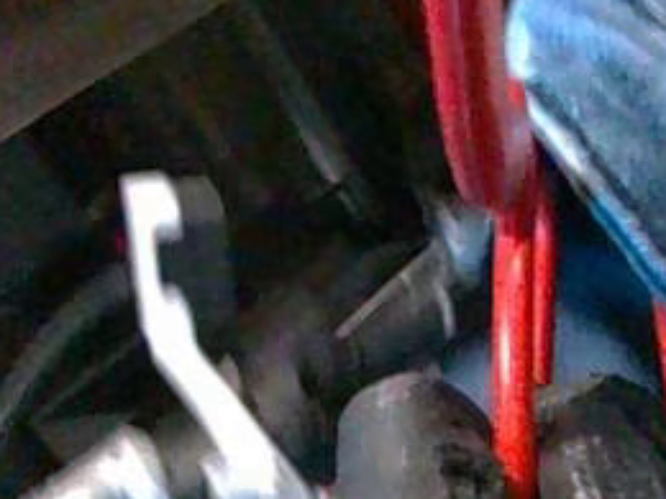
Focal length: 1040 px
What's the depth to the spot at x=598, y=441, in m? 0.075 meters
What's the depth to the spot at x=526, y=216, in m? 0.091 meters
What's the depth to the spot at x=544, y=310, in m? 0.091 meters
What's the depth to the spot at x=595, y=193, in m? 0.099 meters
